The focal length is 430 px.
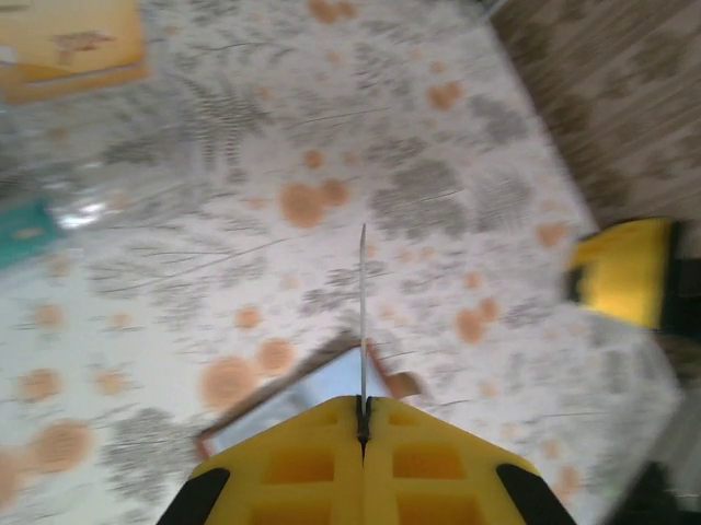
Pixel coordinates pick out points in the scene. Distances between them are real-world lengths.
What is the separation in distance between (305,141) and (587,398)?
45.4 centimetres

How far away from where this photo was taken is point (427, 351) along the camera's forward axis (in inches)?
16.53

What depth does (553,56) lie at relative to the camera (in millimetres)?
706

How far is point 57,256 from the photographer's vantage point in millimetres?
286

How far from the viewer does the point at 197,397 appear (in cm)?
30.2

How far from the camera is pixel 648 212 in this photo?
0.66 metres

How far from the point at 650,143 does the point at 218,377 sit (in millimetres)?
681

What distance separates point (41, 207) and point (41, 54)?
8.5cm

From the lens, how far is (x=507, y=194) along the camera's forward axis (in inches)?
22.66

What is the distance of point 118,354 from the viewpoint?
286 millimetres

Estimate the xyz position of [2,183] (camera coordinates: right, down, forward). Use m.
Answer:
(-0.236, -0.054, 0.284)

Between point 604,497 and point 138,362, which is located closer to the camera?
point 138,362

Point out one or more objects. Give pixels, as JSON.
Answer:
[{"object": "card", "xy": [318, 398]}]

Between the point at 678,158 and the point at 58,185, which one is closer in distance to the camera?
the point at 58,185

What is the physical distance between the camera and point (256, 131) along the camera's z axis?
402 millimetres

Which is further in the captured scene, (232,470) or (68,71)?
(68,71)

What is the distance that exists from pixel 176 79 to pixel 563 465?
55.4 centimetres

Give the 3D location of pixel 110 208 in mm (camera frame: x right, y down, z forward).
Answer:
(-181, -41, 313)
